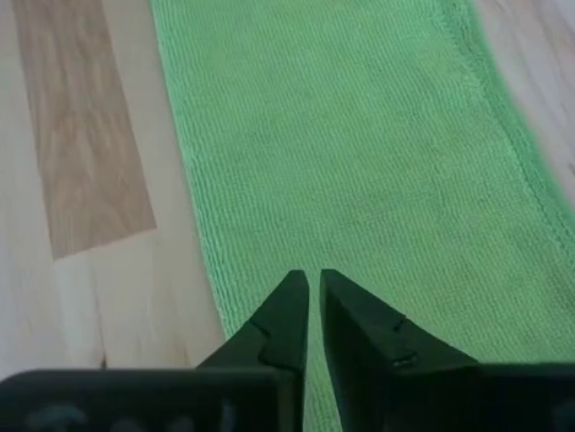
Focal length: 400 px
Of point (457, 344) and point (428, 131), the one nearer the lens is point (457, 344).
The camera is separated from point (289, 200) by 6.9 inches.
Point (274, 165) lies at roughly 7.1 inches from the camera.
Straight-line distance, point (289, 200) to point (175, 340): 3.0 inches.
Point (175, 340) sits 6.2 inches from the camera.
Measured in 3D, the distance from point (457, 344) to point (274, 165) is 4.2 inches.
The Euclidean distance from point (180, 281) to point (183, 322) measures 0.7 inches.
